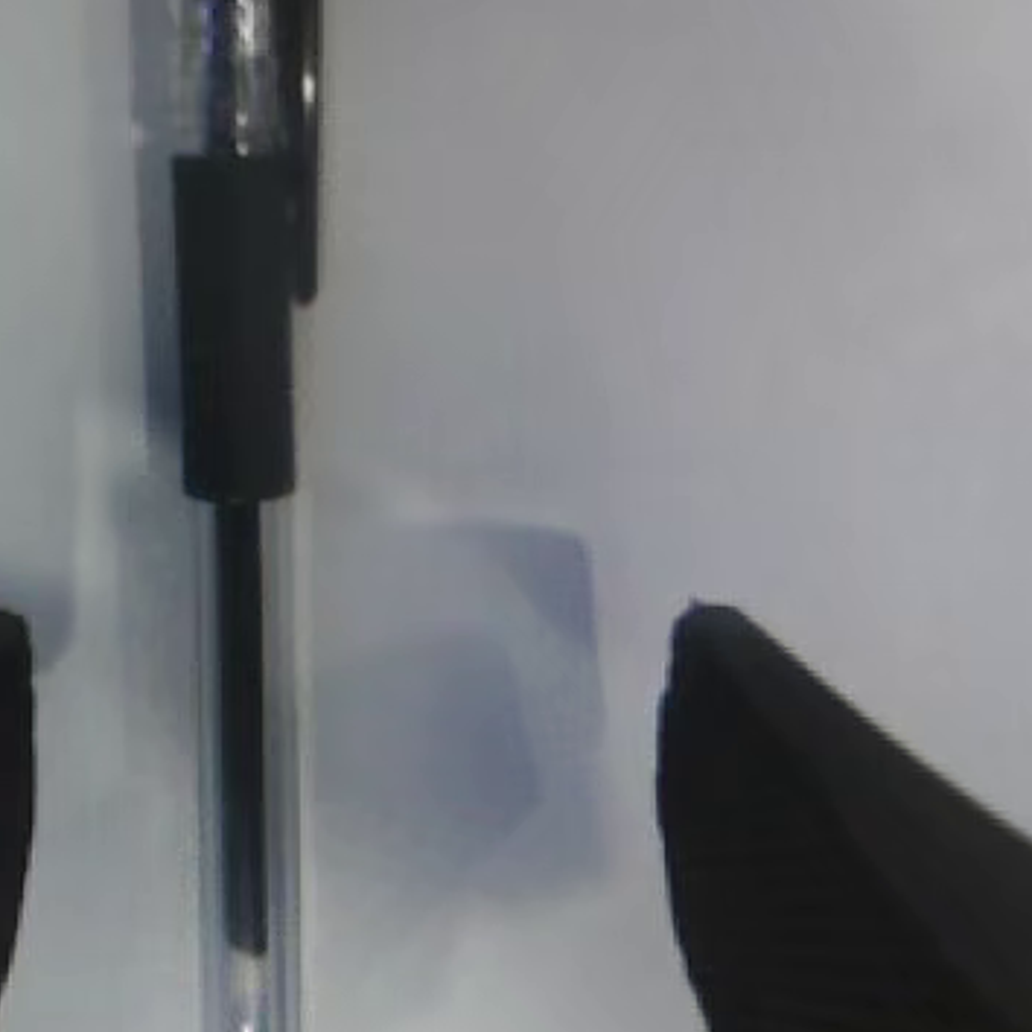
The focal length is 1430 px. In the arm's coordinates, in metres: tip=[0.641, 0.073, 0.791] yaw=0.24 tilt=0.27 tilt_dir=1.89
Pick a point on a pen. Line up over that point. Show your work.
Pen: pixel (240, 357)
Spot straight below the gripper: (346, 659)
Gap right in the picture ≈ -0.009 m
Gap up in the picture ≈ 0.029 m
Picture right, in the arm's axes = (cos(yaw), sin(yaw)) = (cos(0.24), sin(0.24)) = (0.971, 0.238)
Picture up, in the arm's axes = (-sin(yaw), cos(yaw)) = (-0.238, 0.971)
Move = gap right × picture right + gap up × picture up = -0.009 × (0.971, 0.238) + 0.029 × (-0.238, 0.971) = (-0.016, 0.026) m
Target = tip + move = (0.641, 0.073) + (-0.016, 0.026) = (0.625, 0.099) m
Length of the move = √((-0.016)² + 0.026²) = 0.031 m
Already lined up (within 0.02 m)? 0.031 ≥ 0.02, so no
